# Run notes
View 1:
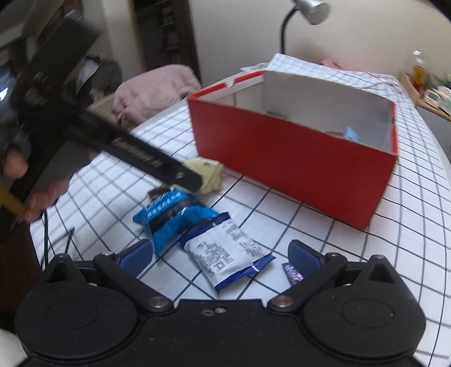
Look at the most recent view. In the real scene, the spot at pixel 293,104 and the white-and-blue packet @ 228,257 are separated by 34.3 cm, point to point.
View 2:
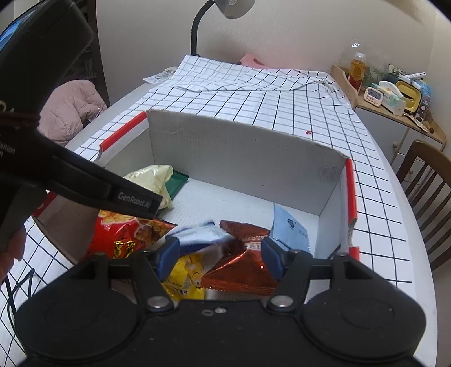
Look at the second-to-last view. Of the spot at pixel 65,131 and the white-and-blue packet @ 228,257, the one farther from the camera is the white-and-blue packet @ 228,257.
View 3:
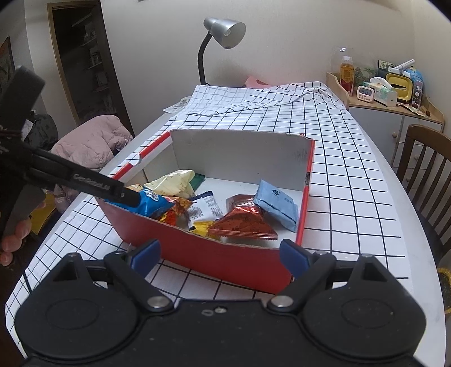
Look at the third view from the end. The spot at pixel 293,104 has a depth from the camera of 39.0 cm.
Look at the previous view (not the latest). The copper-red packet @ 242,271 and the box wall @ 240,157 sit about 15.1 cm from each other.
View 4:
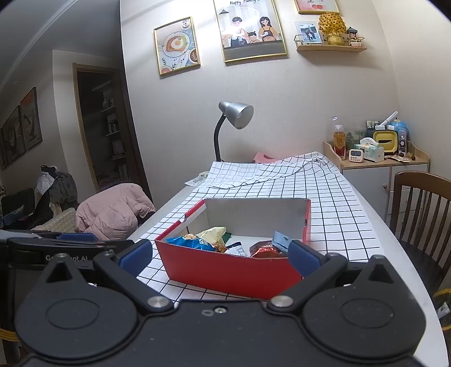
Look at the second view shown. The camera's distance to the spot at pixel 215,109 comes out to 52.0 cm.
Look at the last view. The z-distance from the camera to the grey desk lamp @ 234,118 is 98.2 cm.
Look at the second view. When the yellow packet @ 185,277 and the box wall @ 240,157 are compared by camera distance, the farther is the box wall.
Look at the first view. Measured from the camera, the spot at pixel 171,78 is 107.8 cm away.
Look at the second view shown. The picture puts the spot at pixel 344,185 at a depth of 19.7 cm.
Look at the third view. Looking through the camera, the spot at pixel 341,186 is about 36.5 cm away.
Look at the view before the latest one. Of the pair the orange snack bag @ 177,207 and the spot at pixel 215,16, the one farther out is the spot at pixel 215,16.
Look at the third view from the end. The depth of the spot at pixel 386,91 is 58.9 cm.
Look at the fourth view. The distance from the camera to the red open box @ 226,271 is 34.1 cm.
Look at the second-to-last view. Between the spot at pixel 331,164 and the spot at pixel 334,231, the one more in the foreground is the spot at pixel 334,231.
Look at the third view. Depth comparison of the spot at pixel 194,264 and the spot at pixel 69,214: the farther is the spot at pixel 69,214.
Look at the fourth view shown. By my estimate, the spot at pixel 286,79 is 109.3 cm from the camera.
